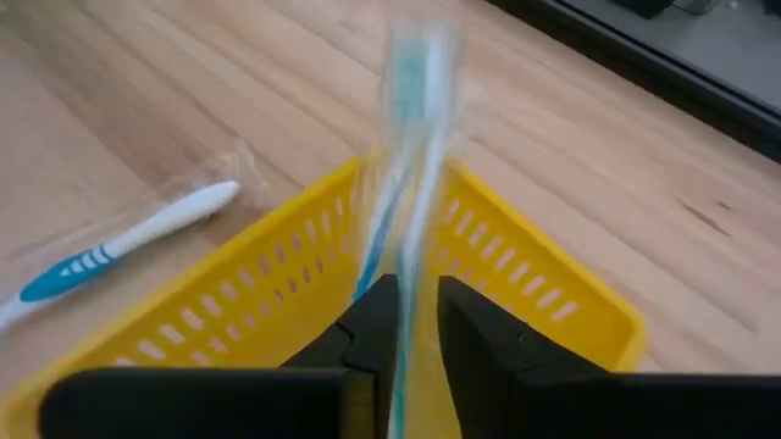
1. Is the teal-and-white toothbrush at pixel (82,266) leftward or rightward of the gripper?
My answer: left.
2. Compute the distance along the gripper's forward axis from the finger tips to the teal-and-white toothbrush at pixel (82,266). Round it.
5 centimeters or so.
